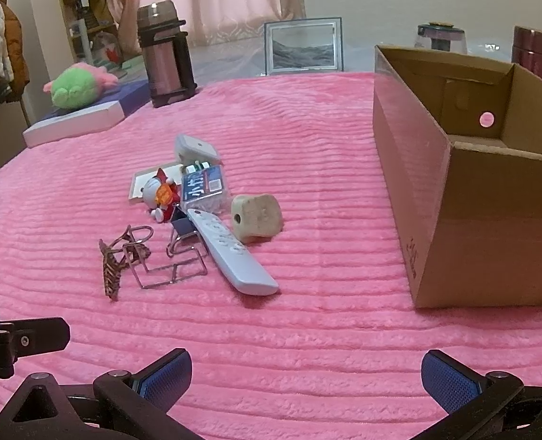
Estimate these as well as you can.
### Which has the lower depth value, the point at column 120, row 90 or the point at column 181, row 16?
The point at column 120, row 90 is closer to the camera.

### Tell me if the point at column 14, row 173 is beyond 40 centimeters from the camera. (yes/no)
yes

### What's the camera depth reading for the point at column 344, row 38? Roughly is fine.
Roughly 134 centimeters from the viewpoint.

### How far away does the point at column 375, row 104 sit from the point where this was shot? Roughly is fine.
I'd estimate 43 centimeters.

